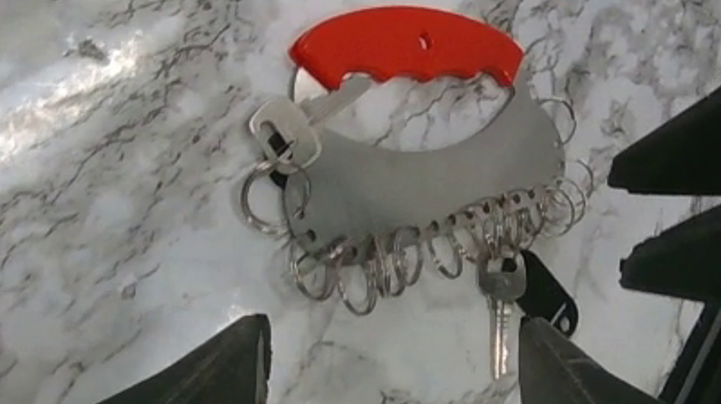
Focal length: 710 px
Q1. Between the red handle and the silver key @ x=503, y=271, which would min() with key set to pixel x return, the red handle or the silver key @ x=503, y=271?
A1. the red handle

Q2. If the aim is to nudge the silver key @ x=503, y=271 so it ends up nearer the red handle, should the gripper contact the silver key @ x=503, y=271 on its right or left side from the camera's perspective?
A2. right

